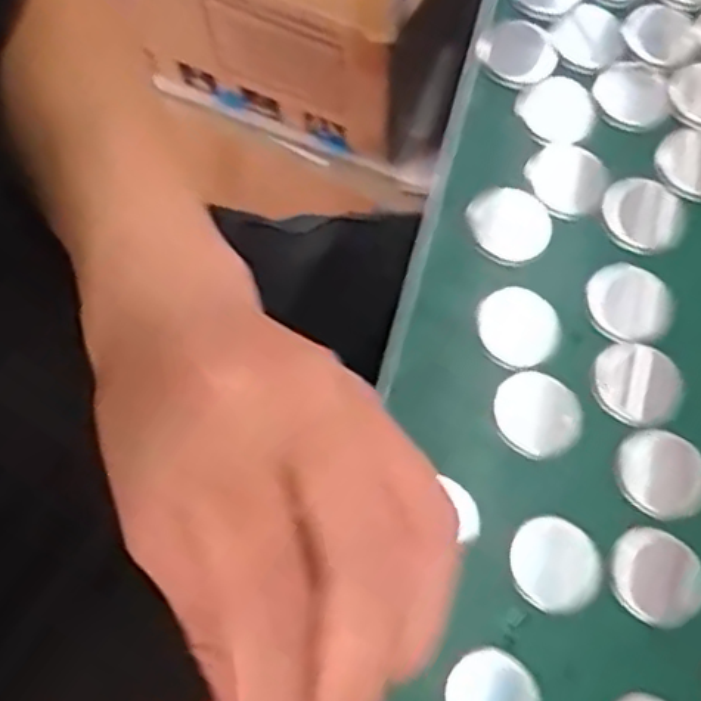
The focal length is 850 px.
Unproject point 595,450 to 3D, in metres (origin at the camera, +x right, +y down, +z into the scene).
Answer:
(0.091, 0.037, 0.311)

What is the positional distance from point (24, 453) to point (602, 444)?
22.1 cm

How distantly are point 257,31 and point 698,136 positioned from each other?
0.42 metres

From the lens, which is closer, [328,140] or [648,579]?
[648,579]

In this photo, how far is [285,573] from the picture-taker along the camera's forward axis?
17.2cm

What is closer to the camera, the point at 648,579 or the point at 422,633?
the point at 422,633

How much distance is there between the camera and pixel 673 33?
350 mm

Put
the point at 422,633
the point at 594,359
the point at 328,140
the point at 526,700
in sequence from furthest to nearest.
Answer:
1. the point at 328,140
2. the point at 594,359
3. the point at 526,700
4. the point at 422,633

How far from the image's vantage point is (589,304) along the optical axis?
0.32 metres

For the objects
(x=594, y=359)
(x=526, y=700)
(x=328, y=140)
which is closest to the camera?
(x=526, y=700)

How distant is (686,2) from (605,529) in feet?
0.74

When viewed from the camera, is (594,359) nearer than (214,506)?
No

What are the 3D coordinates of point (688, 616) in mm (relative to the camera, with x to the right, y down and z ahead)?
(118, 93, 294)

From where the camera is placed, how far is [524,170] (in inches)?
13.40

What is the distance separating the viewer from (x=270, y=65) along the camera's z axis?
71.0 cm

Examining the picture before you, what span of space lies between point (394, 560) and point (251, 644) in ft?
0.11

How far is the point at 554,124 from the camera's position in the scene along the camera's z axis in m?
0.34

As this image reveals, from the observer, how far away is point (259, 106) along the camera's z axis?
2.611 feet

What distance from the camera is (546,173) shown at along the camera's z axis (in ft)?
1.11

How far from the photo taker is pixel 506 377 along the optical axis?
1.047 feet

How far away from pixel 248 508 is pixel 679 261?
22.4 centimetres

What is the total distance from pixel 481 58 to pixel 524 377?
139 mm

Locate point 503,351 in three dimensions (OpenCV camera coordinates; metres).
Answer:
(0.059, 0.001, 0.321)
